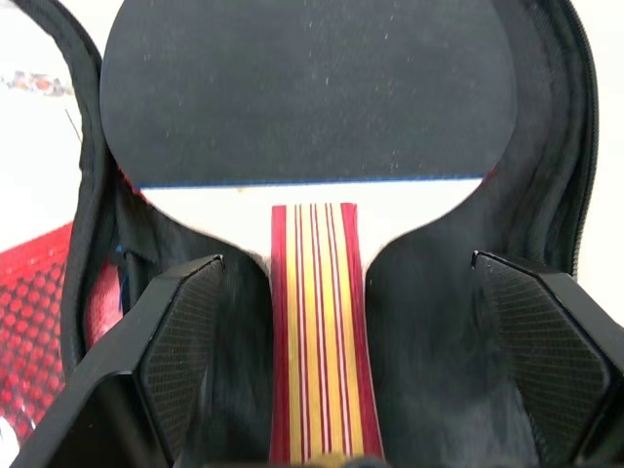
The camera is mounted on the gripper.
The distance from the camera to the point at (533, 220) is 0.131 m.
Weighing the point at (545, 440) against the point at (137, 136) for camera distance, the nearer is the point at (545, 440).
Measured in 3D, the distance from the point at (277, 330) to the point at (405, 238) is 0.050 m.
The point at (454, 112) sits 0.141 m from the camera.
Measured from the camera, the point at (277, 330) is 0.107 m away.
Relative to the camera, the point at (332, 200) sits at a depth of 0.126 m.
